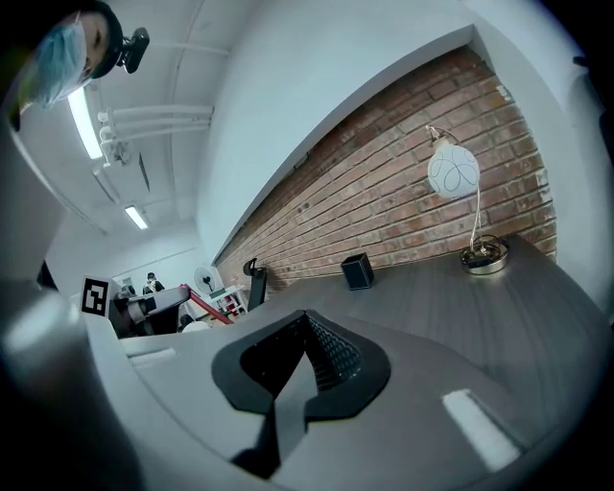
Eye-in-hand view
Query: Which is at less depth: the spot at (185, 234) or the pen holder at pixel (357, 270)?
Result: pen holder at pixel (357, 270)
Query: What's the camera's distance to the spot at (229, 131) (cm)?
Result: 99
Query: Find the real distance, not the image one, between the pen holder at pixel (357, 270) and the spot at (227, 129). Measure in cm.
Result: 149
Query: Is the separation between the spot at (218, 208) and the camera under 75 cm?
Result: No.
